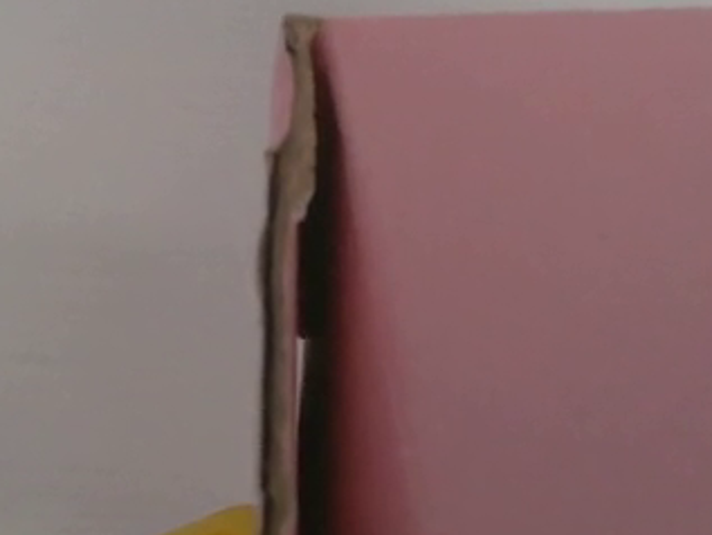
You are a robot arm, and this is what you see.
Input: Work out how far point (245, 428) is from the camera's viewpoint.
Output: 8.2 in
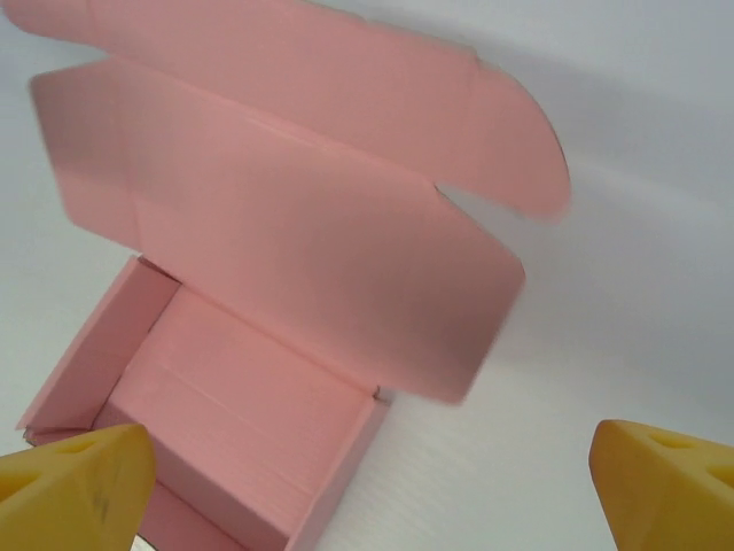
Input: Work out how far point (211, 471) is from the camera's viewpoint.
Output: 9.4 in
